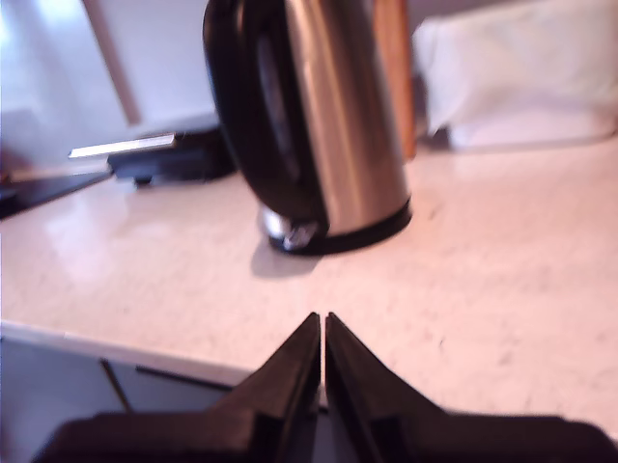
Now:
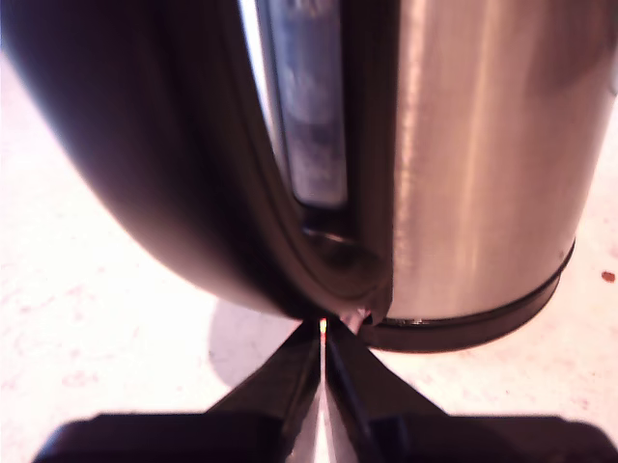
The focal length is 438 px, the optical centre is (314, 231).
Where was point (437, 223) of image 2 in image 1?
[337, 182]
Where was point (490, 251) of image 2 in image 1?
[361, 194]
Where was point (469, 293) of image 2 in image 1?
[360, 216]
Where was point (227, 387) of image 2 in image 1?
[265, 280]
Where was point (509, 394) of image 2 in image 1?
[386, 254]
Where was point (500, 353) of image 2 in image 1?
[383, 245]
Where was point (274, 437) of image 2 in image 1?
on the gripper
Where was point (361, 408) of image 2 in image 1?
on the gripper
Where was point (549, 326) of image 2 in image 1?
[405, 234]
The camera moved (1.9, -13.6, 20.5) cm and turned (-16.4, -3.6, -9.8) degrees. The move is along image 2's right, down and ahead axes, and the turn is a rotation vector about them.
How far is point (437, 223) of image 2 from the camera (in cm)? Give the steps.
Match in image 1: (337, 182)
Lens distortion: small
Corrected for the turn = (337, 182) rotated by (16.4, 3.6, 9.8) degrees = (388, 55)
Disparity in y = 55 − 223 = -168 px
Pixels from centre = 55 − 231 = -176 px
Depth = (focal length × move down − pixels from centre × move ahead) ÷ disparity = (438 × (-13.6) − (-176) × 20.5) ÷ (-168) = (-5956.8 − (-3608)) ÷ (-168) = -2348.8 ÷ (-168) = 14.0 cm
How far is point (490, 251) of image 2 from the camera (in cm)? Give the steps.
Match in image 1: (361, 194)
Lens distortion: small
Corrected for the turn = (361, 194) rotated by (16.4, 3.6, 9.8) degrees = (411, 72)
Disparity in y = 72 − 251 = -179 px
Pixels from centre = 72 − 231 = -159 px
Depth = (focal length × move down − pixels from centre × move ahead) ÷ disparity = (438 × (-13.6) − (-159) × 20.5) ÷ (-179) = (-5956.8 − (-3259.5)) ÷ (-179) = -2697.3 ÷ (-179) = 15.1 cm
